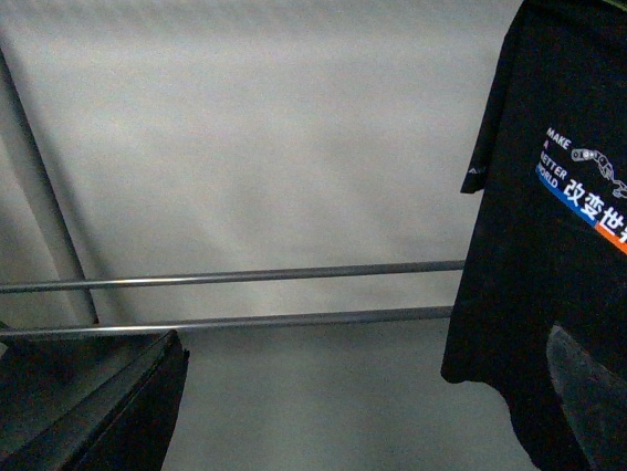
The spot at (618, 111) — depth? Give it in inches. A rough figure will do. About 20 inches from the camera.
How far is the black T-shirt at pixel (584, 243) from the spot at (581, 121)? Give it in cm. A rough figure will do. approx 17 centimeters
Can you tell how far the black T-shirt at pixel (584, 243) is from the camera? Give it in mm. Approximately 603 millimeters.
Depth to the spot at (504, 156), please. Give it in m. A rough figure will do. 0.71 meters.
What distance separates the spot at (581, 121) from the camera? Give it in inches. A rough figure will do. I'd say 23 inches.
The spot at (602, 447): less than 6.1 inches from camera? yes
